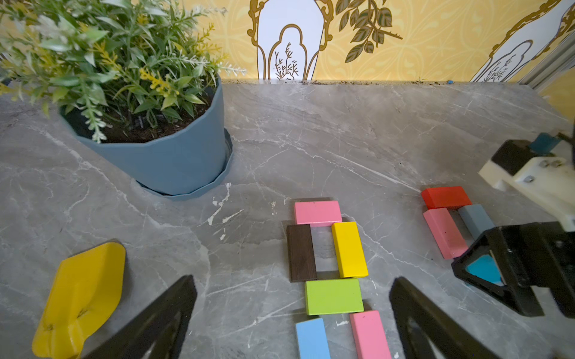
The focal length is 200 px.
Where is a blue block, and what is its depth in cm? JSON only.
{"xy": [312, 339], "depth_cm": 19.6}
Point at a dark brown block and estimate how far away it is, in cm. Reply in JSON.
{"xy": [300, 247], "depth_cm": 23.8}
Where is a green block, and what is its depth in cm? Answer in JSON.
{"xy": [334, 296], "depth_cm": 21.6}
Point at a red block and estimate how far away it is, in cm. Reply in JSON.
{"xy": [442, 197], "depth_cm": 29.4}
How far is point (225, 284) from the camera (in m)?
0.224
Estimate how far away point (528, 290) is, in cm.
14.8
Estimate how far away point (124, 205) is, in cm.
25.7
